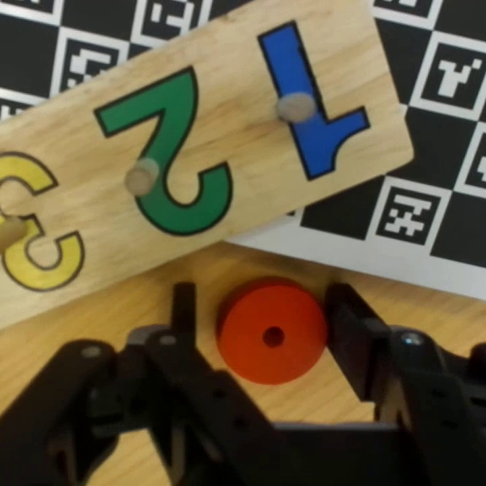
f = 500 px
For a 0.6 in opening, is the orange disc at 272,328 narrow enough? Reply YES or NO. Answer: NO
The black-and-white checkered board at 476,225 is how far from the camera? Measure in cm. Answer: 14.5 cm
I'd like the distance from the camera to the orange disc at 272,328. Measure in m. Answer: 0.166 m
